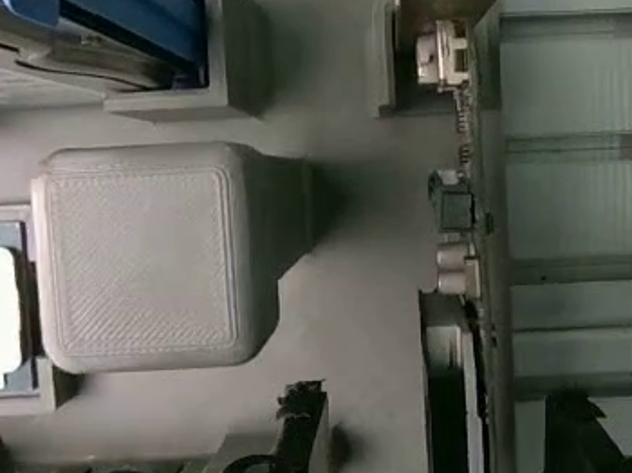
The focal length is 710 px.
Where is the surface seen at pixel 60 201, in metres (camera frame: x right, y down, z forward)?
(-0.031, -0.004, 0.092)

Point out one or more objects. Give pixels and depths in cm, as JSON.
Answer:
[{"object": "grey block", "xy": [147, 250], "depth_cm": 9.1}, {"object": "gpu", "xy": [457, 302], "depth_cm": 16.0}]

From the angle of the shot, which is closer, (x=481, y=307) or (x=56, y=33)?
(x=56, y=33)

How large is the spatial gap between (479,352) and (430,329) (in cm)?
1.3

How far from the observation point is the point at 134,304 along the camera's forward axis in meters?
0.092

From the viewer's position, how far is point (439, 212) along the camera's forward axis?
0.160m

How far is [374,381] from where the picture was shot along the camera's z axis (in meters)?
0.233

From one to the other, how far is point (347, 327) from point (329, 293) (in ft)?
0.041

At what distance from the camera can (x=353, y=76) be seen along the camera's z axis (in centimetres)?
22.4

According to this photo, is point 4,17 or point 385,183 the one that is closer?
point 4,17

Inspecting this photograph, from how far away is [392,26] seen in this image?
0.607 ft

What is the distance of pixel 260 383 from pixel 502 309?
8.2 cm

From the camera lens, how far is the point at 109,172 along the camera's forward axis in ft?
0.298

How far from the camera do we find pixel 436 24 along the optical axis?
0.472 ft

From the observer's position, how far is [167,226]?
90 mm

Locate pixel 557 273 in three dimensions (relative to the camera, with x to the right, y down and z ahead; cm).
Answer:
(7.9, 1.2, 22.8)

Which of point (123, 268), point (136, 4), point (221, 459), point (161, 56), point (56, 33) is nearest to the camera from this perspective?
point (123, 268)

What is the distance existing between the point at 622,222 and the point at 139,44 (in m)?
0.157
